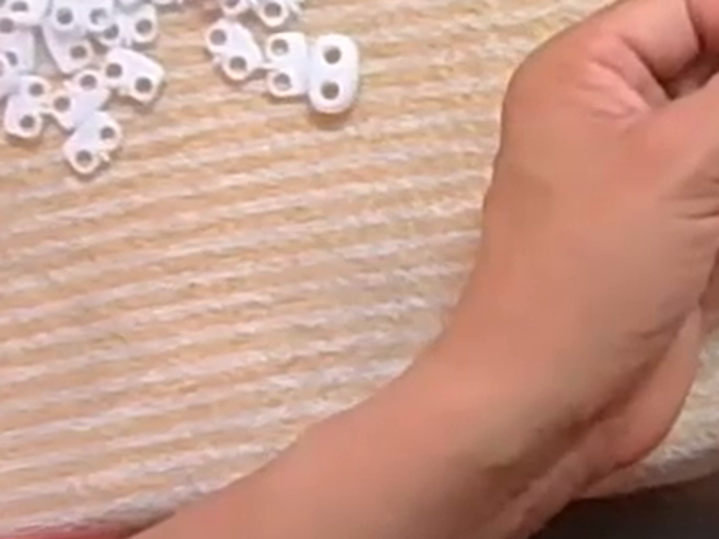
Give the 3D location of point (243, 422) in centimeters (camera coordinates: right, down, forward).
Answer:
(-3.4, 4.6, 38.1)

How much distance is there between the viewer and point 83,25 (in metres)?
0.38

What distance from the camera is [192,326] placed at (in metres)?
0.38

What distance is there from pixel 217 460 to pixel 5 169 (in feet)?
0.35

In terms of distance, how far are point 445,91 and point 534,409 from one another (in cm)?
12.3

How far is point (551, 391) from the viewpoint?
28.1 cm

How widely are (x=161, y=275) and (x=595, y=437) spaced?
0.15 metres

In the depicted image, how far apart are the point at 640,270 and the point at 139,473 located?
0.17 metres

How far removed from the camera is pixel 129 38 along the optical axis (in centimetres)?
38.0

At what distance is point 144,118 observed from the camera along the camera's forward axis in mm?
382

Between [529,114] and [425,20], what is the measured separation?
0.07 meters

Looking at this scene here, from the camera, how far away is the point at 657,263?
27.8 cm

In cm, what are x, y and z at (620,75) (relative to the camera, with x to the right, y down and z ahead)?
(6.3, -4.7, 31.0)

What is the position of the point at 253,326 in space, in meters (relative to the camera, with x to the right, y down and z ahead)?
(-0.031, 0.017, 0.378)

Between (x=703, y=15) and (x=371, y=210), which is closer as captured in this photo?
(x=703, y=15)

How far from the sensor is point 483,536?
0.31 meters

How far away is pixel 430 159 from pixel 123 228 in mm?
94

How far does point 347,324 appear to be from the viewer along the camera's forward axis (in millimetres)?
376

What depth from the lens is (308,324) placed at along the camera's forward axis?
0.38 meters

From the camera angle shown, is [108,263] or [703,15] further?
[108,263]
